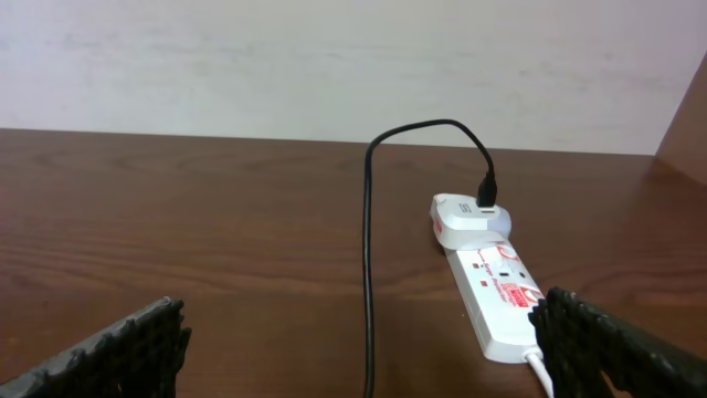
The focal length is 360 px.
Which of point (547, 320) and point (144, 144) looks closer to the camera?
point (547, 320)

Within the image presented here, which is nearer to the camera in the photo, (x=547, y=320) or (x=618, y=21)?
(x=547, y=320)

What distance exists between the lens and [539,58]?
1.828 feet

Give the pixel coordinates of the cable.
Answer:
(368, 254)

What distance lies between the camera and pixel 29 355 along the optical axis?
0.258m

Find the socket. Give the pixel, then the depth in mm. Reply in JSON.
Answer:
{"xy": [498, 304], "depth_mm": 287}

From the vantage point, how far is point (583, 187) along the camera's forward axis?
0.512 metres

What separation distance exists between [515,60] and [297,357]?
53.4 cm

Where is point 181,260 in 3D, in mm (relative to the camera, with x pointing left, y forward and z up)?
(164, 348, -61)

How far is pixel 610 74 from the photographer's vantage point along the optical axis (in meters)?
0.572

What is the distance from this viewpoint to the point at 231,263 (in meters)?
0.348

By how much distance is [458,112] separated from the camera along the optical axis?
598 millimetres

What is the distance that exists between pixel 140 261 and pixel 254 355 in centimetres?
16.3

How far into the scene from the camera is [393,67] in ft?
1.822

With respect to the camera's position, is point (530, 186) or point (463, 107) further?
point (463, 107)

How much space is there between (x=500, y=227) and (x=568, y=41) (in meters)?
0.392

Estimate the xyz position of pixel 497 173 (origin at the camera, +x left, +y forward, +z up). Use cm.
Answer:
(-22.4, 54.4, 3.7)

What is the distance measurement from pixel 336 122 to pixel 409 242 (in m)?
0.288

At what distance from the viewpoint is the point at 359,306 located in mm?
309
